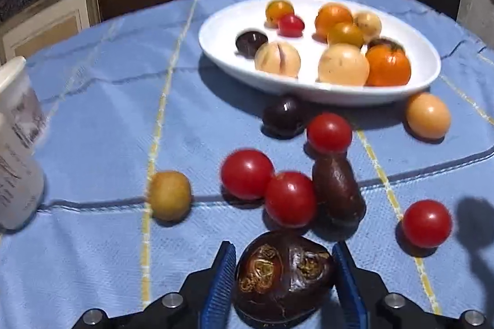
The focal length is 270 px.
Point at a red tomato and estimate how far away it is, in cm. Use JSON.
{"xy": [248, 170], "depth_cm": 15.0}
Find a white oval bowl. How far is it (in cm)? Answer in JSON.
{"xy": [220, 29], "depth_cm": 27.0}
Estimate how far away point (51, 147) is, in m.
0.193
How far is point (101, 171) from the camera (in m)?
0.178
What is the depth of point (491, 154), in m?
0.199
